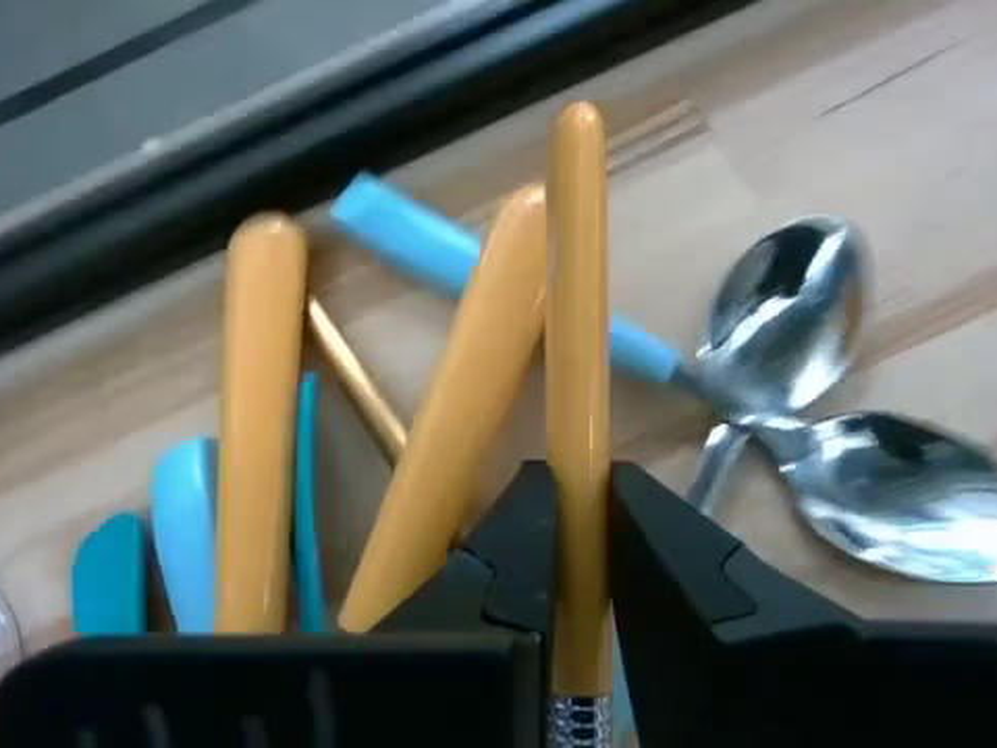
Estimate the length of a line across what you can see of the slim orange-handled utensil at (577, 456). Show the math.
Real size ≈ 9.2 cm
Edge pixels: (575, 102), (579, 697)
Size in the image = sqrt((579 - 575)^2 + (697 - 102)^2) = 595 px
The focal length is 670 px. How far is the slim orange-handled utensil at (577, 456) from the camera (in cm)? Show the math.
Distance = focal length * real size / size in the image = 670 * 9.2 / 595 = 10.4 cm
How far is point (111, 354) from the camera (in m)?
0.165
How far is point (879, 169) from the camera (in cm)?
14.6
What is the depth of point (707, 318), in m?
0.141
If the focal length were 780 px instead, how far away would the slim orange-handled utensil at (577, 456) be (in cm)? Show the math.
Distance = focal length * real size / size in the image = 780 * 9.2 / 595 = 12.1 cm
